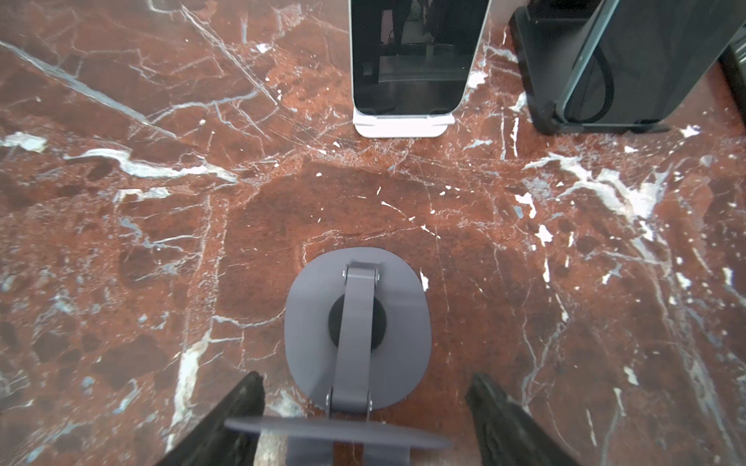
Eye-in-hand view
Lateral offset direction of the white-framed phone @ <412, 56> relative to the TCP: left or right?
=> right
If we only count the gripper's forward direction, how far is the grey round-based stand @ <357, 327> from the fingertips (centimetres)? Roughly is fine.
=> 3
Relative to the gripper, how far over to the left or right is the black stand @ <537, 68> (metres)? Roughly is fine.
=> right: 0.14
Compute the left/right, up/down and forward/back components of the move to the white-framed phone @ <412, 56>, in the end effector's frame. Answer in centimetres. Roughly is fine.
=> right: 3, up: 11, forward: 11
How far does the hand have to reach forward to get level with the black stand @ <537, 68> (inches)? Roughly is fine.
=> 7
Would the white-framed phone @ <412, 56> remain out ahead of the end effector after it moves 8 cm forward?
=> yes
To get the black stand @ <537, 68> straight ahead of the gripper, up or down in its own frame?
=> up
